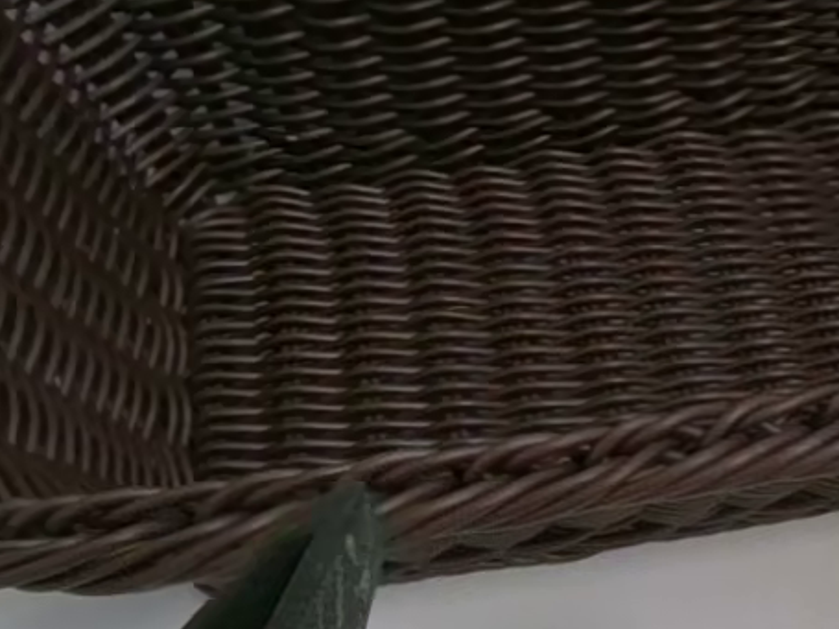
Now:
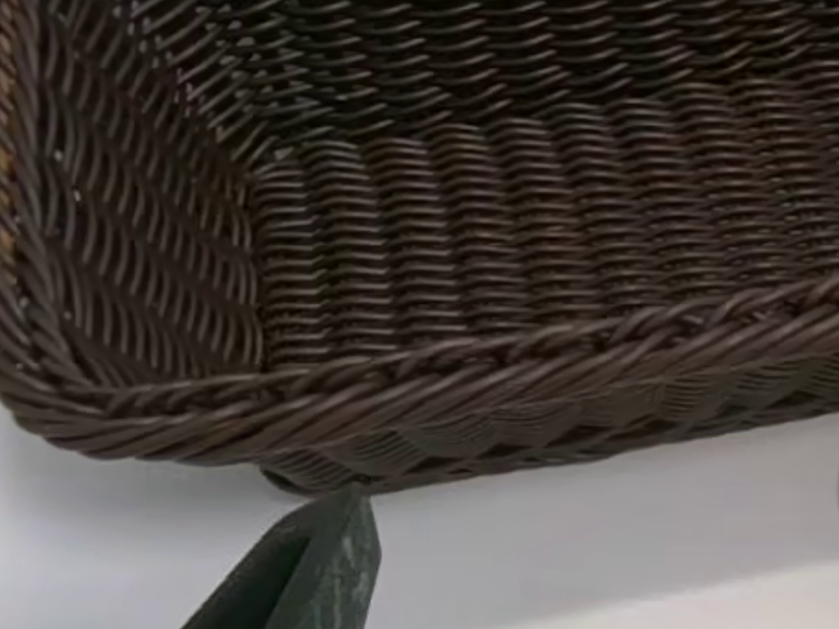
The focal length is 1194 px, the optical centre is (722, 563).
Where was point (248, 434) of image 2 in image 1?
[151, 561]
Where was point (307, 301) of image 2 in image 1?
[245, 370]
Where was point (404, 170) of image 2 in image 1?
[362, 222]
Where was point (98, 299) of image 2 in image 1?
out of view
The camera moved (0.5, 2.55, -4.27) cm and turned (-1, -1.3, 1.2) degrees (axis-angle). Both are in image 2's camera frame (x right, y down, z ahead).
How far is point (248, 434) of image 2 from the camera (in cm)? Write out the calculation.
Same point in image 1: (151, 561)
Lens distortion: small
With the camera's turn undone = (151, 561) rotated by (1, 1.3, -1.2) degrees = (184, 552)
Disparity in y = 552 - 434 = 118 px
Pixels from centre = 552 - 563 = -11 px
Depth = (focal length * move down - pixels from centre * move ahead) / disparity = (1194 * 2.55 - (-11) * (-4.27)) / 118 = (3044.7 - 46.97) / 118 = 2997.73 / 118 = 25.4 cm
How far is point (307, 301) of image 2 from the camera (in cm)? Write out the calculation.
Same point in image 1: (245, 370)
Lens distortion: small
With the camera's turn undone = (245, 370) rotated by (1, 1.3, -1.2) degrees = (271, 360)
Disparity in y = 360 - 301 = 59 px
Pixels from centre = 360 - 563 = -203 px
Depth = (focal length * move down - pixels from centre * move ahead) / disparity = (1194 * 2.55 - (-203) * (-4.27)) / 59 = (3044.7 - 866.81) / 59 = 2177.89 / 59 = 36.9 cm
